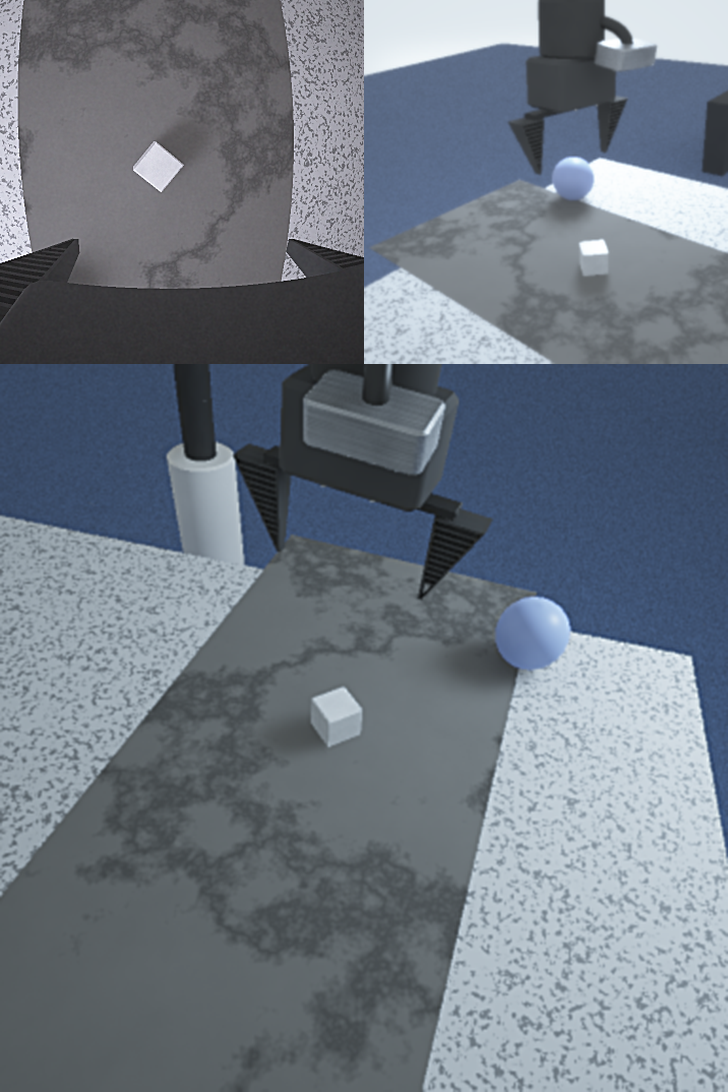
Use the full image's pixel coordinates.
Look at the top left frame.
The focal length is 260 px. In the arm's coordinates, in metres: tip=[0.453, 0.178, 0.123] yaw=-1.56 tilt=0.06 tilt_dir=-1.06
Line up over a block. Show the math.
Block: pixel (158, 166)
Where the gripper would land: (160, 191)
Error right in the image ≈ -0.007 m
Error up in the image ≈ 0.029 m
Image right, in the arm's axes = (cos(yaw), sin(yaw)) = (cos(-1.56), sin(-1.56)) = (0.011, -1.000)
Image up, in the arm's axes = (-sin(yaw), cos(yaw)) = (1.000, 0.011)
Move = error right * image right + error up * image up = -0.007 * (0.011, -1.000) + 0.029 * (1.000, 0.011) = (0.029, 0.007) m
New position = tip + move = (0.453, 0.178) + (0.029, 0.007) = (0.482, 0.185) m
Distance to move = sqrt(0.029^2 + 0.007^2) = 0.030 m
Lined up before moving (within 0.02 m)? 0.030 >= 0.02, so no
